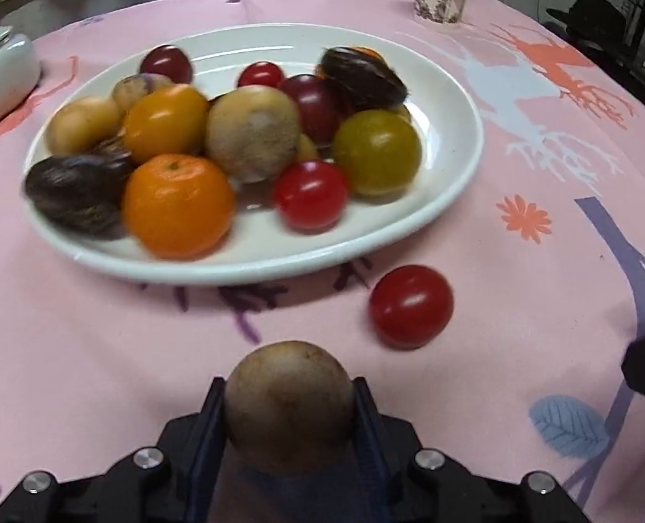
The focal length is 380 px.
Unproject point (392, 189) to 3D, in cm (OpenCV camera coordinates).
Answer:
(3.1, -3.2, 16.3)

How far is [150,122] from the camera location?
144mm

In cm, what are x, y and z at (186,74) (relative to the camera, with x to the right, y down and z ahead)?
(-8.8, -12.8, 22.4)

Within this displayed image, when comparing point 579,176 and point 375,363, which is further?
point 579,176

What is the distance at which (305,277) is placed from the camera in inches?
6.08

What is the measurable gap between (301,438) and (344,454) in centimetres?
3.1

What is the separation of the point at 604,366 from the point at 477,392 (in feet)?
0.241

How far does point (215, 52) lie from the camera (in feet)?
0.853

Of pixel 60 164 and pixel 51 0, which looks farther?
pixel 51 0

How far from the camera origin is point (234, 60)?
0.260 metres

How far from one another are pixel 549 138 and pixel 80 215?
29.4 cm

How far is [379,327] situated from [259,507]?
0.242ft

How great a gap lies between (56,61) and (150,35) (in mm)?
114

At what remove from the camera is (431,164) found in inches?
7.46

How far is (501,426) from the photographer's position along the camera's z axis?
0.122 meters

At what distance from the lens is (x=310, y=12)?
35.3 cm

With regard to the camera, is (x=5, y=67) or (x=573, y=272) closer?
(x=573, y=272)

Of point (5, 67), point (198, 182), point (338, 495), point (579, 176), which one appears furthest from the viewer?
point (5, 67)

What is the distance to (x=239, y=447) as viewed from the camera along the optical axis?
0.320 ft

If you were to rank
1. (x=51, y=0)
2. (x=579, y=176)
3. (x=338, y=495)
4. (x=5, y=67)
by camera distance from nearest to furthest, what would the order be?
(x=338, y=495) → (x=579, y=176) → (x=5, y=67) → (x=51, y=0)

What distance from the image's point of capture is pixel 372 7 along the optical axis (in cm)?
37.9

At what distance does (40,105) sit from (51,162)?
0.222 m

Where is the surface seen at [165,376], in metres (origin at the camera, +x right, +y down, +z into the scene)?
(-0.058, 0.042, 0.127)
